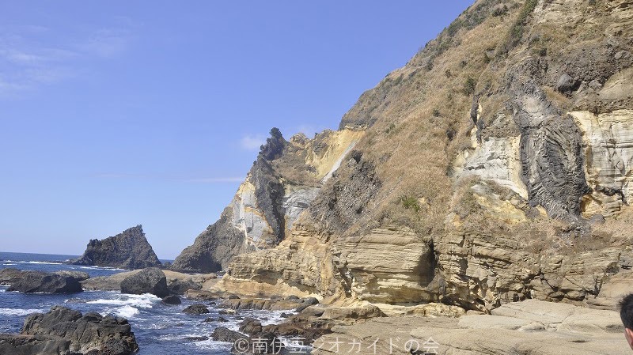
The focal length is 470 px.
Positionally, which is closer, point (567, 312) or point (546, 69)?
point (567, 312)

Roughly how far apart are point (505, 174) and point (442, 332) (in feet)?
39.0

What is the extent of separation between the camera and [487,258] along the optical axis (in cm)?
1917

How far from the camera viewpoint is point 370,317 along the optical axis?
2208 centimetres

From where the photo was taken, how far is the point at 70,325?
2411 cm

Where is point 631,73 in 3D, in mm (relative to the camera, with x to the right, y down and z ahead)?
(13299, -4383, 19797)

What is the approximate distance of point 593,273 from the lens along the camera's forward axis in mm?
15961

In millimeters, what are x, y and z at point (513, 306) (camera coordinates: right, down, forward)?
(6316, 4143, 15039)

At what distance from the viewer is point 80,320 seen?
2428 cm

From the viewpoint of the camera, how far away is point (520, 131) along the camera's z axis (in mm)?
21828

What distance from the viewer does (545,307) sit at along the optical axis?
14.6 metres

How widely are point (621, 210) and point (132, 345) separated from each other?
75.0 feet

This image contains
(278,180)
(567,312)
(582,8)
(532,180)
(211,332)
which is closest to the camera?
(567,312)

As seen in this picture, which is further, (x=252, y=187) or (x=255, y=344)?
(x=252, y=187)

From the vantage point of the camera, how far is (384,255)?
74.9 ft

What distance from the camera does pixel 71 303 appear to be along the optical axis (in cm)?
4212

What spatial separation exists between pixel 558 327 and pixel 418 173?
1445cm

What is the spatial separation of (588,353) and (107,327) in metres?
22.1

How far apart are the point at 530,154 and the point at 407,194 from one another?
6.47 metres

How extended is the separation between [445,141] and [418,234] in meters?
8.51

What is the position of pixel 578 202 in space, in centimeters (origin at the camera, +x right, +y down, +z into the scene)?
(1050, 98, 1880)

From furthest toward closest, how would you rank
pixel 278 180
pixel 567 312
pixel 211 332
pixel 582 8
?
1. pixel 278 180
2. pixel 211 332
3. pixel 582 8
4. pixel 567 312

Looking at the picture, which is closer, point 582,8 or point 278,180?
point 582,8
